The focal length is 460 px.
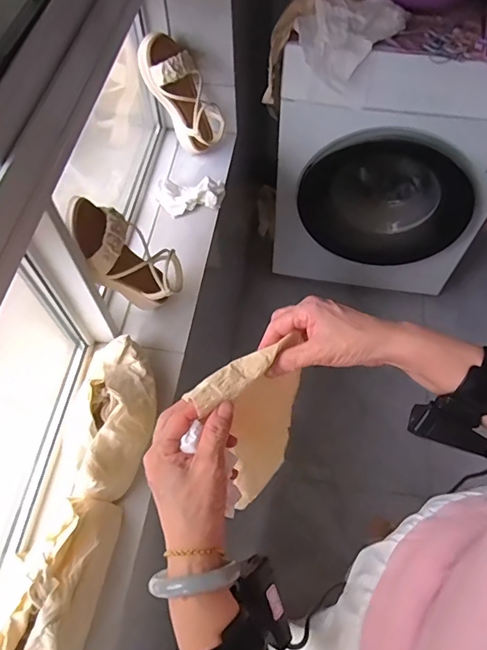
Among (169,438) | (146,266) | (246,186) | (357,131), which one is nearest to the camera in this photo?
(169,438)

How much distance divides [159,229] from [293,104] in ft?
1.43

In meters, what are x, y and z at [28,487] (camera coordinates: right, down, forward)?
(-0.329, 0.248, 0.700)

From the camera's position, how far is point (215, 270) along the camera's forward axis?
1801 millimetres

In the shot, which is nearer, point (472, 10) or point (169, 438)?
point (169, 438)

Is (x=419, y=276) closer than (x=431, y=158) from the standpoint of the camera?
No

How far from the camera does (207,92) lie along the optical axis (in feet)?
3.38

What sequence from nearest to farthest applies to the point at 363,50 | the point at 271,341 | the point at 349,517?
the point at 271,341, the point at 363,50, the point at 349,517

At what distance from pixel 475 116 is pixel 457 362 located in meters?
0.85

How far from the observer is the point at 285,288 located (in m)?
1.64

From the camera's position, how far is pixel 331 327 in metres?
0.43

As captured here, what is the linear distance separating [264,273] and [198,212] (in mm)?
875

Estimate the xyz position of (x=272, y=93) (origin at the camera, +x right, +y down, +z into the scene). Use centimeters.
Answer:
(6.9, -55.1, 109.0)

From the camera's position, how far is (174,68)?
2.923 ft

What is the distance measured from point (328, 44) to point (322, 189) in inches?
16.39

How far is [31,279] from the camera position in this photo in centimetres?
64.0

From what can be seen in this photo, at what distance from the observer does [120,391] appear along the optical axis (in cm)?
70.1

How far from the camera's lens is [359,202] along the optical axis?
1336 millimetres

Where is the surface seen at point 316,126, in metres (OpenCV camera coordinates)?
(0.176, -0.476, 1.098)

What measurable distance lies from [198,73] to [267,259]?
0.95 metres

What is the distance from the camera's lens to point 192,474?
1.214ft

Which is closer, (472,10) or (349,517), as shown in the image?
(472,10)

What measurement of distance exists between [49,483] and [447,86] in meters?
1.09
